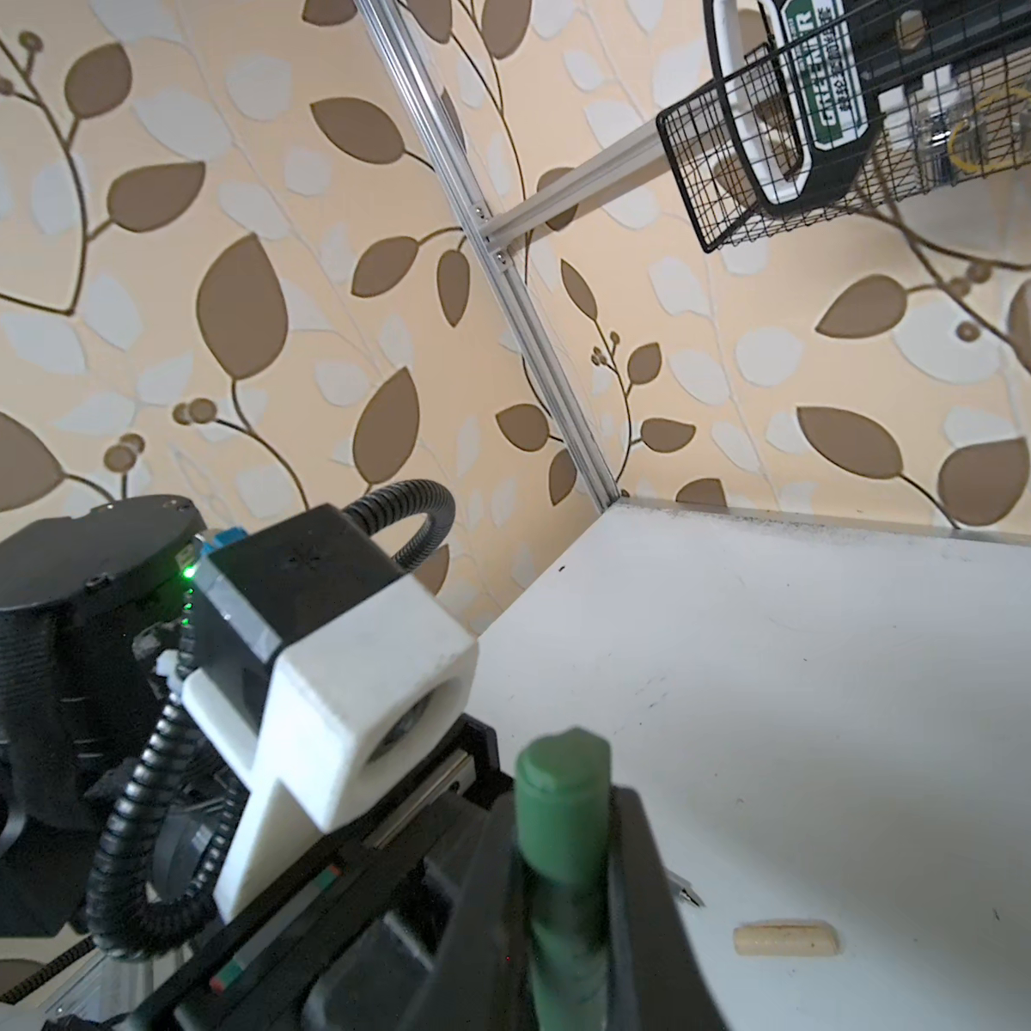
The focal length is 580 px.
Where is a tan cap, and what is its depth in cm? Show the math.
Position in the image: (786, 938)
Edges: (734, 938), (838, 938)
Span in the image = 838 - 734 = 104 px
Physical span ~ 6.0 cm
Distance = focal length * physical span / span in the image = 580 * 6.0 / 104 = 33.5 cm
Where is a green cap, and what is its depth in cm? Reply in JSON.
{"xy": [562, 794], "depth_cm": 7.5}
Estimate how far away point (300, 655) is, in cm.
9.4
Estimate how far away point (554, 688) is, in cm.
63.3
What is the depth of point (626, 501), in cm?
92.8
